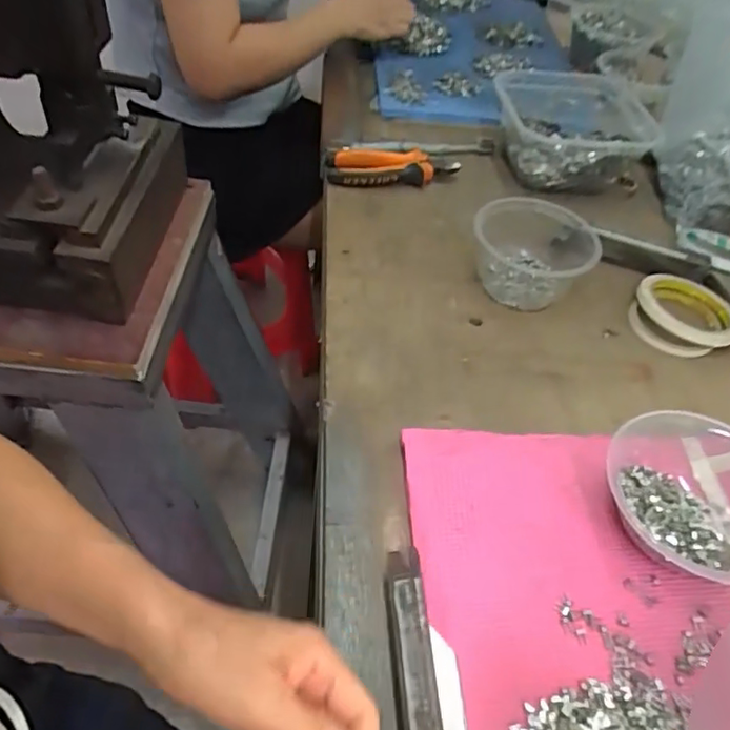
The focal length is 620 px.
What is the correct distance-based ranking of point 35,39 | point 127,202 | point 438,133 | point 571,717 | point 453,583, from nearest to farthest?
point 571,717
point 453,583
point 35,39
point 127,202
point 438,133

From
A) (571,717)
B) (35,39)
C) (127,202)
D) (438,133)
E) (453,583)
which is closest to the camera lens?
(571,717)

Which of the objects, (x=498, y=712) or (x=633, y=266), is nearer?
(x=498, y=712)

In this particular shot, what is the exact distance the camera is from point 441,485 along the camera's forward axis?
441 millimetres

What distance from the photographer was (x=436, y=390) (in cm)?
51.5

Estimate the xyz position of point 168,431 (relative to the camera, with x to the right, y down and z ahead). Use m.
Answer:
(-0.200, 0.068, 0.633)

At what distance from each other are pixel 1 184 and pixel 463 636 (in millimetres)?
539

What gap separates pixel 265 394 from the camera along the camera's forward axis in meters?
1.05

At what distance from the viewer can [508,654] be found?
36.8 cm

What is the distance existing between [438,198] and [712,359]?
1.058 ft

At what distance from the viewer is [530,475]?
1.493 ft

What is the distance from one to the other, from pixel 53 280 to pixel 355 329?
0.877ft

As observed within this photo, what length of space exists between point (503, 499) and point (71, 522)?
27.8cm

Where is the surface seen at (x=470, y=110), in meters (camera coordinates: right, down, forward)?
(0.142, -0.340, 0.832)

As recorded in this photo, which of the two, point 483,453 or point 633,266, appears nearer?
point 483,453

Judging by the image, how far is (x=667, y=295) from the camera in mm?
616

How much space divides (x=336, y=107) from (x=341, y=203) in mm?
192

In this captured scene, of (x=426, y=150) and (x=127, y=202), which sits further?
(x=426, y=150)

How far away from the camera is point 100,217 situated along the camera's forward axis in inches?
21.21

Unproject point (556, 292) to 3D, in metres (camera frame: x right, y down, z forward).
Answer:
(0.185, -0.069, 0.598)

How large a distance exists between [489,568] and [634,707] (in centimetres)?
10.8

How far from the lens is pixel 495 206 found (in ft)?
1.94

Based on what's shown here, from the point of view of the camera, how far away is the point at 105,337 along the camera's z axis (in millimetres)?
559
